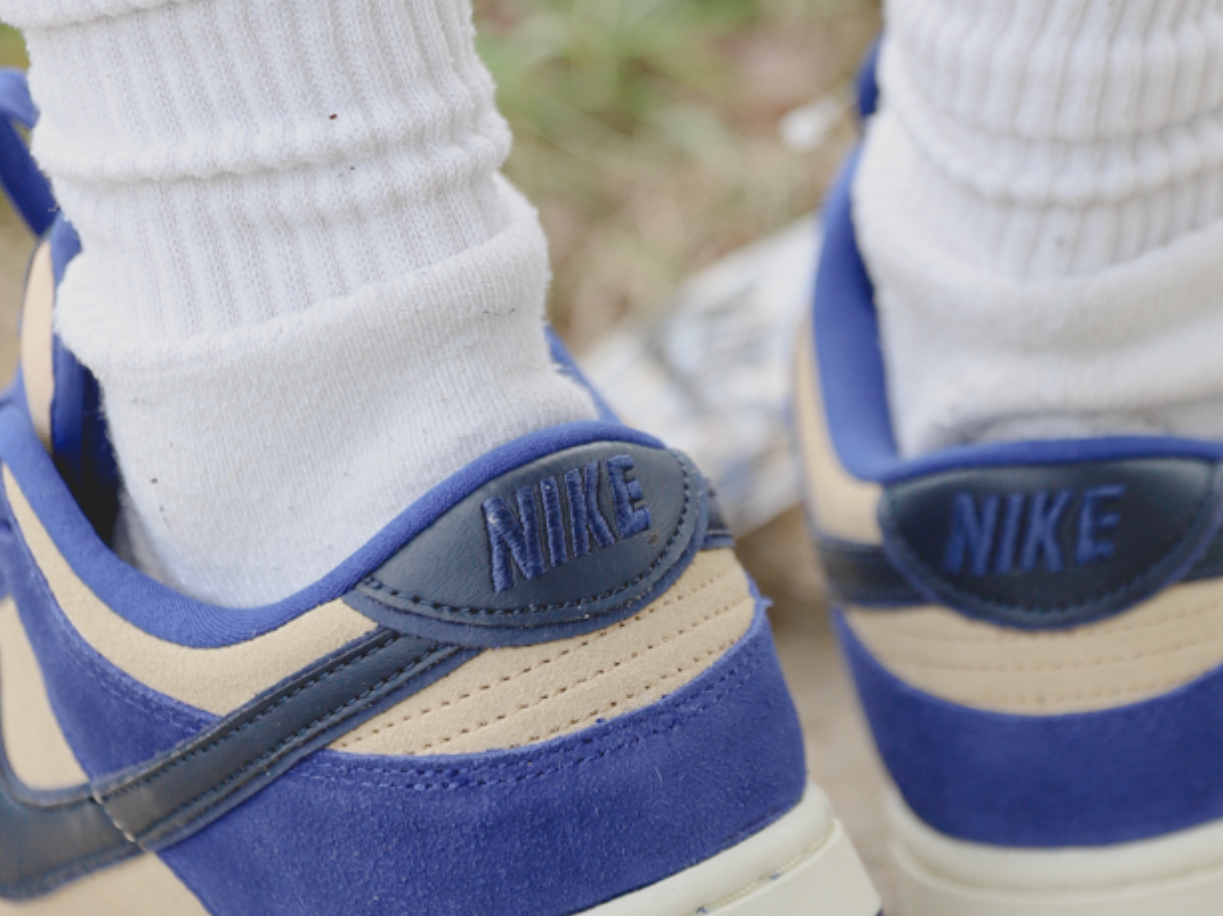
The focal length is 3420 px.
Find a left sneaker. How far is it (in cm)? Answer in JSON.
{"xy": [326, 779], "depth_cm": 55.5}
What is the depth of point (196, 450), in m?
0.562
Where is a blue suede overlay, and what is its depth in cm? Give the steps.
Position in the image: (439, 807)
Edges: (82, 769), (775, 819)
Span in pixels = sqrt((775 - 82)^2 + (819 - 769)^2) = 695 px
Real span ≈ 11.3 cm
Distance from the camera = focal length * real span / span in pixels = 3420 * 11.3 / 695 = 55.6 cm
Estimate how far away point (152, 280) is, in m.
0.555
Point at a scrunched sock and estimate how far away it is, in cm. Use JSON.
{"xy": [244, 24], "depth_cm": 53.3}
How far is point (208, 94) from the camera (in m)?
0.537
